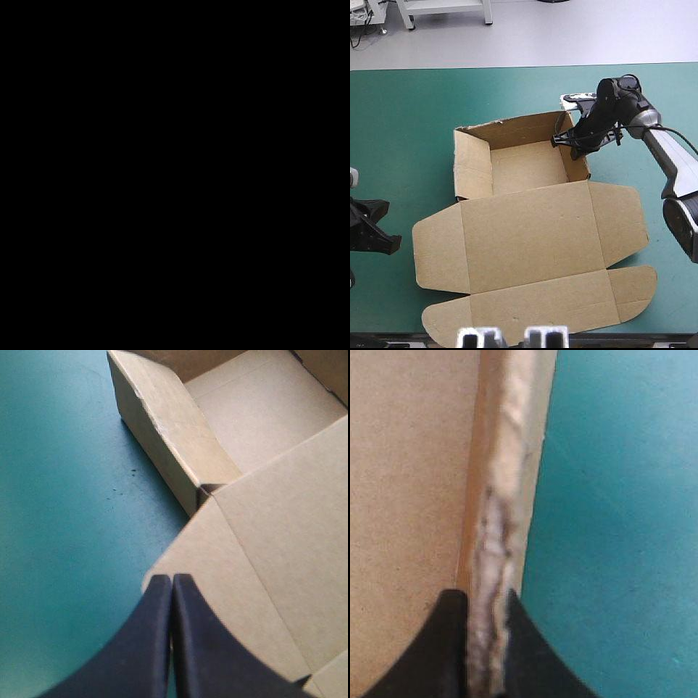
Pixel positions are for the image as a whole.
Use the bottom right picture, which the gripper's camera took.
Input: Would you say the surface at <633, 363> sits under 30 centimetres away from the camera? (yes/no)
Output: yes
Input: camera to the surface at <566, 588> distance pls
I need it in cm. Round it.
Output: around 18 centimetres
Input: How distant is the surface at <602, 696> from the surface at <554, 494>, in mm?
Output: around 75 millimetres
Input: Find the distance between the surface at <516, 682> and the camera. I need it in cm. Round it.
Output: around 8 centimetres
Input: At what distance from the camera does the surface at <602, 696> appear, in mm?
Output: around 187 millimetres
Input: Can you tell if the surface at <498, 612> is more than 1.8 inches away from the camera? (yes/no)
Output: yes
